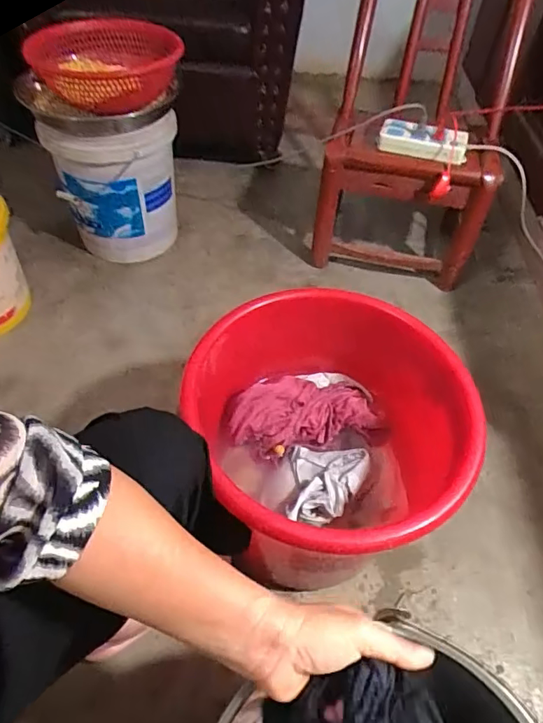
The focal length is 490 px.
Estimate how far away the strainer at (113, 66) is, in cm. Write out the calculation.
Endpoints: (22, 53), (184, 53)
True size: about 31.2 cm
Size in pixels = 184 - 22 = 162 px
Distance from the camera = focal length * true size / size in pixels = 490 * 31.2 / 162 = 94.4 cm
